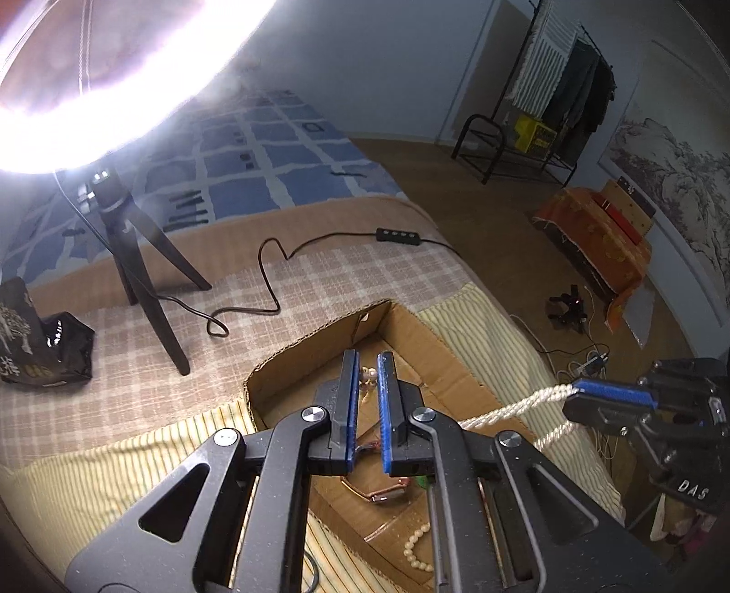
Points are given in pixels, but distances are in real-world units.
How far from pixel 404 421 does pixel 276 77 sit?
1.50 meters

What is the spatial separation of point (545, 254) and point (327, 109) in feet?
4.54

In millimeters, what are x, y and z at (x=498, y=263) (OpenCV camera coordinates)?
(534, -97, 1040)

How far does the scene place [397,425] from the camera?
0.07 m

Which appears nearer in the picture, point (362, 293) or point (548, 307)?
point (362, 293)

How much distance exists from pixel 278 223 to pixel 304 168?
0.22 meters

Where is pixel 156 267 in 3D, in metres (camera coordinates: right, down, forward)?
(-0.277, -0.027, 0.296)

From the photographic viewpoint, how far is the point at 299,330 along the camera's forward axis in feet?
0.97

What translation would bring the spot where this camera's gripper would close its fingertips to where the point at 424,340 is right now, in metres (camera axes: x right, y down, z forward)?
(0.056, 0.015, 0.129)

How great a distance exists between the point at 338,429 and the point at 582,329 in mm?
1236

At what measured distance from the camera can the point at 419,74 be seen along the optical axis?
52.08 inches

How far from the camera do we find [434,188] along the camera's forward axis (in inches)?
51.94

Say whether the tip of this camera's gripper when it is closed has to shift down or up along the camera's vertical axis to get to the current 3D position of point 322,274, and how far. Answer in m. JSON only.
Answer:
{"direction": "up", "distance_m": 0.051}

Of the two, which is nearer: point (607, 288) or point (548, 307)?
point (548, 307)

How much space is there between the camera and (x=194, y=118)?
0.65 meters

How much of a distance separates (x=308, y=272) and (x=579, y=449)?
45.1 centimetres

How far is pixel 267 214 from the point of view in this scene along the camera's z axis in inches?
15.92

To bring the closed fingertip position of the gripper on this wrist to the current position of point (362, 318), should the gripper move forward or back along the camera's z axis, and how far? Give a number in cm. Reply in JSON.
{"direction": "forward", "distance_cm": 12.5}

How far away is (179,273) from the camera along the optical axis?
0.987 ft

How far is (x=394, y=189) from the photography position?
1.838ft

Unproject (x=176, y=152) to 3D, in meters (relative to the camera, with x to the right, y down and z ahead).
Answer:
(-0.465, -0.333, 0.517)

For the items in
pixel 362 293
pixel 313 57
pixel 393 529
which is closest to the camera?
pixel 393 529

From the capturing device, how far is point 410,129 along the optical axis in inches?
64.87

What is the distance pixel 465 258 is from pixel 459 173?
81.9 centimetres

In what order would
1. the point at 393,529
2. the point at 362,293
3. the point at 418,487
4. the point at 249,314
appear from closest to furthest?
the point at 393,529 < the point at 418,487 < the point at 249,314 < the point at 362,293

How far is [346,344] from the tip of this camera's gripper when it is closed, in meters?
0.15
